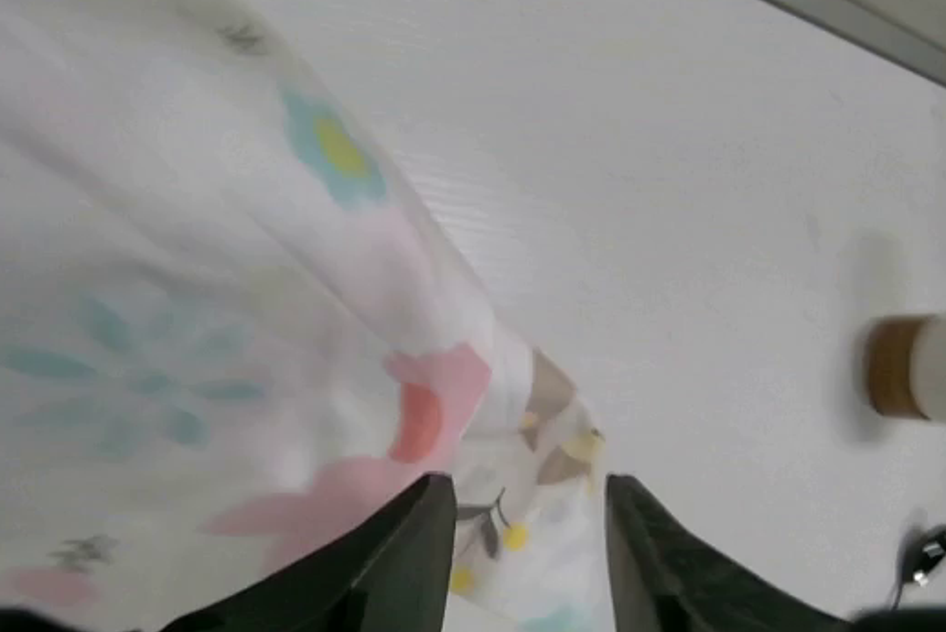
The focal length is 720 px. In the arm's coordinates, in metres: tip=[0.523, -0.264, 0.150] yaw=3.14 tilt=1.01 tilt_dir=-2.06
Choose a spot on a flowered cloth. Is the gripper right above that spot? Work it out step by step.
Flowered cloth: at (227, 334)
Going straight down, the gripper lands at: (317, 441)
Gap right in the picture ≈ -0.028 m
Gap up in the picture ≈ 0.037 m
Picture right, in the arm's axes = (cos(yaw), sin(yaw)) = (cos(3.14), sin(3.14)) = (-1.000, 0.002)
Picture up, in the arm's axes = (-sin(yaw), cos(yaw)) = (-0.002, -1.000)
Move = gap right · picture right + gap up · picture up = -0.028 · (-1.000, 0.002) + 0.037 · (-0.002, -1.000) = (0.028, -0.037) m
New position = tip + move = (0.523, -0.264) + (0.028, -0.037) = (0.551, -0.301) m
Length of the move = √(0.028² + (-0.037)²) = 0.046 m
Lined up (within 0.02 m)? 0.046 ≥ 0.02, so no
